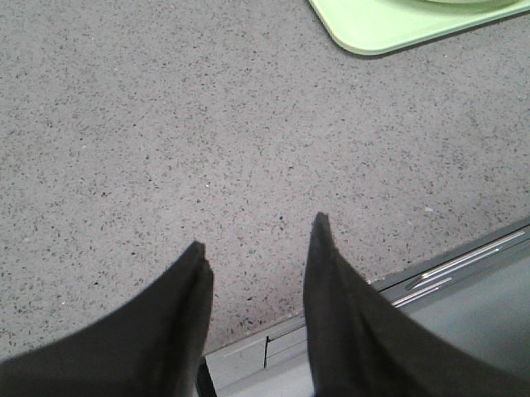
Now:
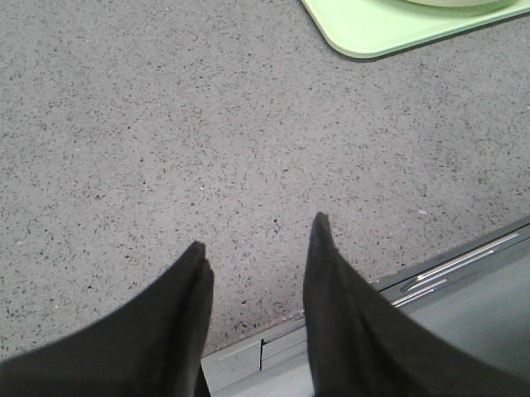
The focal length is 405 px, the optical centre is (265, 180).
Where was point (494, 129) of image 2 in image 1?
[501, 126]
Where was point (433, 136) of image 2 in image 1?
[439, 133]
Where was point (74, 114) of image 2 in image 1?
[80, 112]
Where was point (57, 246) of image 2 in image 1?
[64, 243]
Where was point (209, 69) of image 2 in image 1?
[214, 66]
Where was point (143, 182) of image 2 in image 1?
[149, 179]
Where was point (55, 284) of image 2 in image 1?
[62, 281]
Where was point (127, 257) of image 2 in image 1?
[133, 254]
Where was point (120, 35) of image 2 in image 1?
[125, 33]
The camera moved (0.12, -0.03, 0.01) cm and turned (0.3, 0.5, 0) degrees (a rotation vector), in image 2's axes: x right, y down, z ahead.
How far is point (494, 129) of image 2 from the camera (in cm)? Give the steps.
In image 1: (501, 126)
Lens distortion: small
Without the rotation = (501, 126) rotated by (-0.3, -0.5, 0) degrees = (496, 128)
Parallax in x = 496 - 494 = 2 px, too small to triangulate
Depth by eye: about 32.1 cm
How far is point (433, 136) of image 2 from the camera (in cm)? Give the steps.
In image 1: (439, 133)
Lens distortion: small
Without the rotation = (439, 133) rotated by (-0.3, -0.5, 0) degrees = (435, 135)
Parallax in x = 435 - 433 = 2 px, too small to triangulate
Depth by eye: about 31.8 cm
